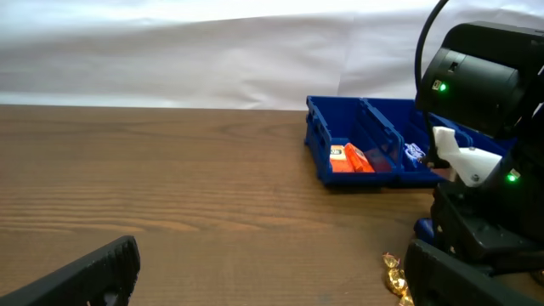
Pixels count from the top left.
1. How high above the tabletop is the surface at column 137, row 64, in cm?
9.1
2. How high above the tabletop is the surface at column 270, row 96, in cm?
3.4
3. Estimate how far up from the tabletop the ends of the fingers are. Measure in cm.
17.0
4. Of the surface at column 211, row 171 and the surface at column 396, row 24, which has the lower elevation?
surface at column 211, row 171
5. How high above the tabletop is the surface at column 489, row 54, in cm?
21.8
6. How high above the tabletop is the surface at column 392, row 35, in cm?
17.3
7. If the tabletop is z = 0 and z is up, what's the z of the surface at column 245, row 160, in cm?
0.0
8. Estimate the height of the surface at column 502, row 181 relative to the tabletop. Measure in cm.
13.4
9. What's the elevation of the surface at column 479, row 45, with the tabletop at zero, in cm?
22.2
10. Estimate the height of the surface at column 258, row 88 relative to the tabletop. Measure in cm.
5.2
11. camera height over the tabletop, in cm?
25.1
